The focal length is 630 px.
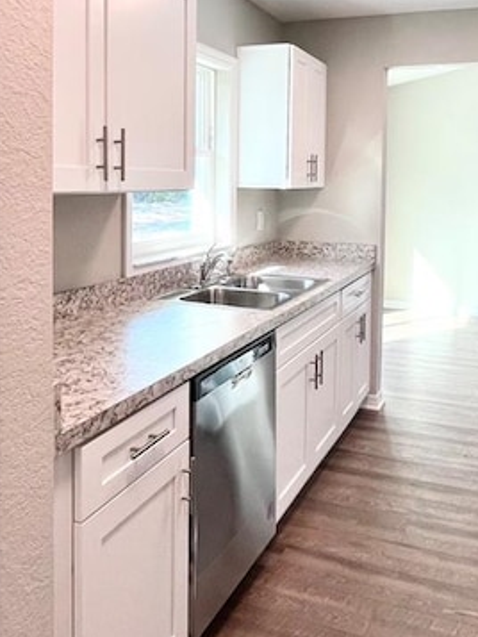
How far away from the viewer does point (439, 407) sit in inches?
166

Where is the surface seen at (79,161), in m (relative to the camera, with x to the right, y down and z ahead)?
(-0.44, -0.45, 1.76)

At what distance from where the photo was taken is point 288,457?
2.70 metres

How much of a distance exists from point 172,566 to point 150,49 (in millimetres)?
1554

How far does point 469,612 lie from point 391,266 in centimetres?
536

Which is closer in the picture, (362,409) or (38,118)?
(38,118)

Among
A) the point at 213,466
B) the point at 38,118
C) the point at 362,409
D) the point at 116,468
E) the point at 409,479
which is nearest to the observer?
the point at 38,118

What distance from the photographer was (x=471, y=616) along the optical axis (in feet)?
7.54

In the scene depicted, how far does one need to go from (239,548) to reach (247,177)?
6.43 ft

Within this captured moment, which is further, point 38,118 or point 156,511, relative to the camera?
point 156,511

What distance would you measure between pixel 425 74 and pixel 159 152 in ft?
17.8

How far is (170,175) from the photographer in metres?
2.22

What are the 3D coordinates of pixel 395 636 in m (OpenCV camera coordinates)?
(0.51, 0.99, 2.22)

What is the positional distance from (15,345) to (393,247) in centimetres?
651

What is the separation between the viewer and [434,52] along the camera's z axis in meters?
3.57

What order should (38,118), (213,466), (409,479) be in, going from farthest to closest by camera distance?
(409,479), (213,466), (38,118)

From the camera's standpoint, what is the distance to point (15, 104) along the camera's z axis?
3.58 feet

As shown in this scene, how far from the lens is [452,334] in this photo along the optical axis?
20.1 ft

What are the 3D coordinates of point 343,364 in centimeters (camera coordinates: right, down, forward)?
(56, 21, 340)

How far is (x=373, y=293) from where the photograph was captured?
398cm

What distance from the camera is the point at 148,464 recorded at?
1.68 m

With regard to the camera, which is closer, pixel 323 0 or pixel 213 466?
pixel 213 466

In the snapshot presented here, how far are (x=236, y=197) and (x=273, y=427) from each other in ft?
5.14
